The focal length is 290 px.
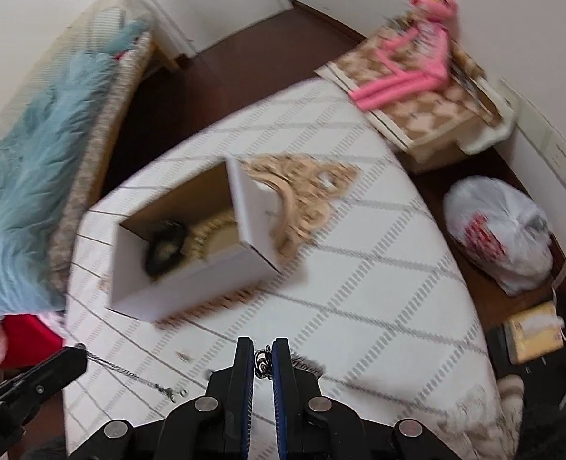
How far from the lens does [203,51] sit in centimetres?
202.9

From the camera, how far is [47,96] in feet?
4.36

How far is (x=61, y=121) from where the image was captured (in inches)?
28.73

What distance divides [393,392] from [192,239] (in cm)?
28.6

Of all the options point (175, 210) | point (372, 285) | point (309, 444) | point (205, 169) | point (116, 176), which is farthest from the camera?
point (116, 176)

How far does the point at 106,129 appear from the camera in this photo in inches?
34.82

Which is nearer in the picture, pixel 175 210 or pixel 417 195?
pixel 417 195

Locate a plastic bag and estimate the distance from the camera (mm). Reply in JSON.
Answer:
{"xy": [502, 234], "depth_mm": 451}

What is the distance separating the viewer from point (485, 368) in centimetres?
17.7

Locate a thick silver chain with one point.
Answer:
(262, 367)

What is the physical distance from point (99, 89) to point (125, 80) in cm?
26.1

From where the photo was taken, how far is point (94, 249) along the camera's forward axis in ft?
1.51

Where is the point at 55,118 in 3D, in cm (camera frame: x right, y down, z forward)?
(-80.4, -44.7, 77.6)

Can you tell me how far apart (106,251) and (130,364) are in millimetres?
218

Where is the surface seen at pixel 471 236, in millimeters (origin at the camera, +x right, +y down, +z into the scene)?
(382, -1, 505)

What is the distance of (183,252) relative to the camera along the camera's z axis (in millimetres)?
350

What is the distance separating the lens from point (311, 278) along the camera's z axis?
0.910 ft

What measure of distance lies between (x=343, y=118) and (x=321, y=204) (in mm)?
139

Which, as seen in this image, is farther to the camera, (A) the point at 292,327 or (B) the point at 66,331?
(B) the point at 66,331
